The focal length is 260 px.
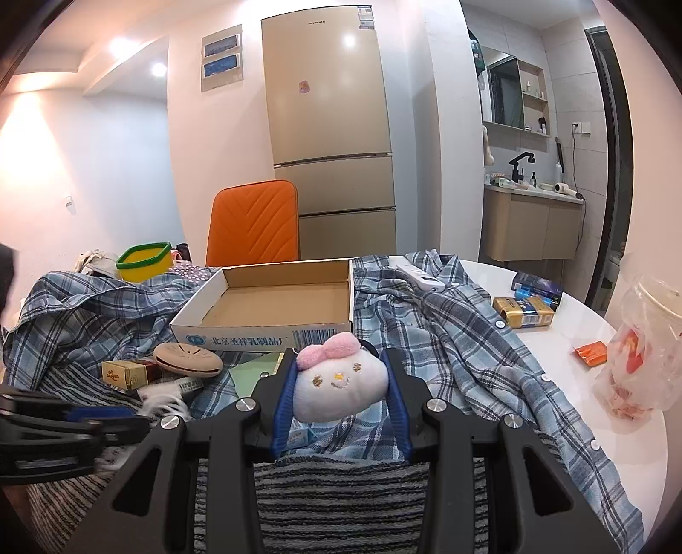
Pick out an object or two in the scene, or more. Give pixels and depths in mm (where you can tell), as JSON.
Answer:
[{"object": "plaid shirt", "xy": [448, 341], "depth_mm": 275}, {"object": "plastic bag", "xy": [635, 350]}, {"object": "pink bow", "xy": [342, 346], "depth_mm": 107}, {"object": "orange chair", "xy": [256, 226], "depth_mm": 747}]

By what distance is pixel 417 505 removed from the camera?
0.329 ft

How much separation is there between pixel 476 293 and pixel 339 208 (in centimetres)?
89.2

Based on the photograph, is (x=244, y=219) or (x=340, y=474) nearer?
(x=340, y=474)

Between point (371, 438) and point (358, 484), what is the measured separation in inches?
2.36

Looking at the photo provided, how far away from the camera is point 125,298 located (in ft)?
1.025

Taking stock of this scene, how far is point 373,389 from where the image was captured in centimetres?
9.6

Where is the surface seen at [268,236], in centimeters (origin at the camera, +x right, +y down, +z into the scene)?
(-21.1, -14.8, 73.5)

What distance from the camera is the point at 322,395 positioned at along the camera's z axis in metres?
0.095

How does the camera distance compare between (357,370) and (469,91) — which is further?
(469,91)

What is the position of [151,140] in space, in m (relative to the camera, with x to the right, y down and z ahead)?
(-2.356, -1.819, 2.216)

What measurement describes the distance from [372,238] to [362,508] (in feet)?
3.761

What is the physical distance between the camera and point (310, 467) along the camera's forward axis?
135 mm

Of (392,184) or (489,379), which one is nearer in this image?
(489,379)

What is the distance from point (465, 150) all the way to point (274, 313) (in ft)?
3.920

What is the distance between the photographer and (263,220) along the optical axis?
73.3 centimetres

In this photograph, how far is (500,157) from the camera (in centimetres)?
138.8

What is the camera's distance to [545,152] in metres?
1.312
